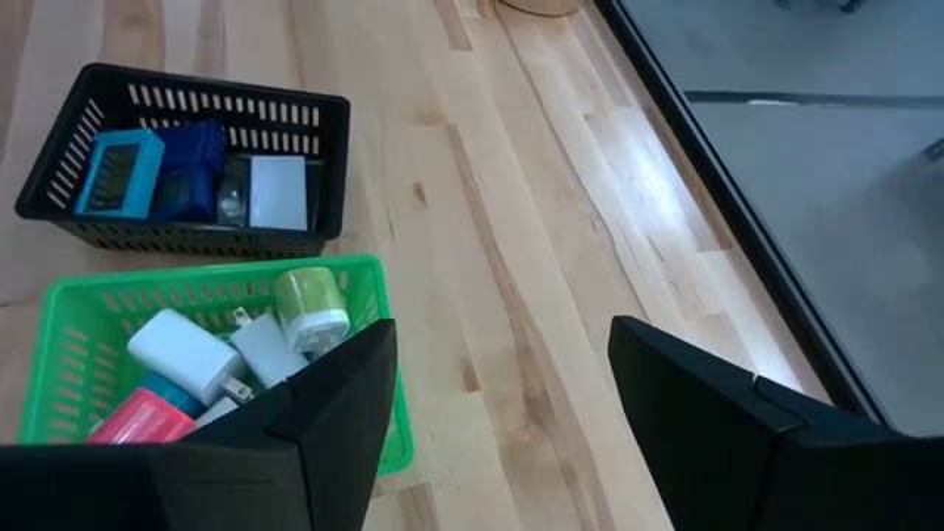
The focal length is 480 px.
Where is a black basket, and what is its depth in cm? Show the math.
Location: (283, 123)
Edge pixels: (173, 251), (197, 79)
Apparent size = √((197 - 173)² + (251 - 79)²) = 174 px
Actual size ≈ 11.1 cm
Distance = focal length · actual size / apparent size = 480 · 11.1 / 174 = 30.6 cm
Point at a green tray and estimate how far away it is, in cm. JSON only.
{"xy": [99, 307], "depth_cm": 23.4}
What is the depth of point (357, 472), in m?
0.078
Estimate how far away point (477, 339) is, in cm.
31.9
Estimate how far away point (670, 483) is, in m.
0.083
